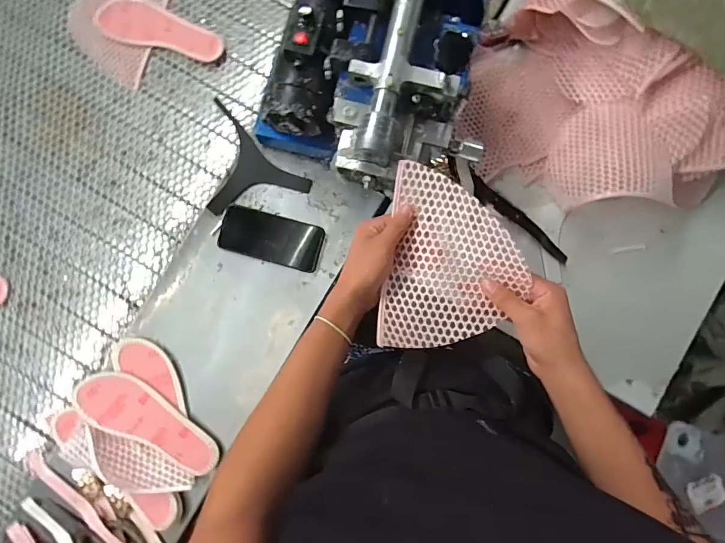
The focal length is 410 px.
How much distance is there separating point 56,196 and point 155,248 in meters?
0.20

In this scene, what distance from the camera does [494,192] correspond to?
680mm

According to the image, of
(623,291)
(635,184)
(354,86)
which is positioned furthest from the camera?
(623,291)

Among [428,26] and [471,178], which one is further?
[471,178]

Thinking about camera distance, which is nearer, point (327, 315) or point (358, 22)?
point (327, 315)

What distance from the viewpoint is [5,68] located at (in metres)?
0.70

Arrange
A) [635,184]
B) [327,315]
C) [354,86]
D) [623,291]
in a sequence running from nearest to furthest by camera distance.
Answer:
1. [327,315]
2. [354,86]
3. [635,184]
4. [623,291]

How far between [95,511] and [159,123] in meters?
0.65

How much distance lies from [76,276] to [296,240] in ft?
1.29

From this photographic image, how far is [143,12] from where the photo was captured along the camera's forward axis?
0.71m

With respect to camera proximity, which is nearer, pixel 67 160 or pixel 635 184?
pixel 635 184

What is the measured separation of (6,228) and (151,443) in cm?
45.1

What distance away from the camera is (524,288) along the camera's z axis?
0.45 m

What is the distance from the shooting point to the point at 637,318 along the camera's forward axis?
677mm

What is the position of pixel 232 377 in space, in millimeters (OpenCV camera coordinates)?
(-212, 173, 657)

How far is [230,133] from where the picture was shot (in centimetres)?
70.9

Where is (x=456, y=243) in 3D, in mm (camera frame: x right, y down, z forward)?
(105, -32, 466)

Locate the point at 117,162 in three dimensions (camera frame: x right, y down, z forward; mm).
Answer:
(-433, -194, 701)

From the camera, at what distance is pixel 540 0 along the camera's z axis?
60.1 centimetres

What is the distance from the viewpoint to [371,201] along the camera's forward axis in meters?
0.69

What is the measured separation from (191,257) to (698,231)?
818 millimetres

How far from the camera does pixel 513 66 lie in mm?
695

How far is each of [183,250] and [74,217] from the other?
0.22 metres
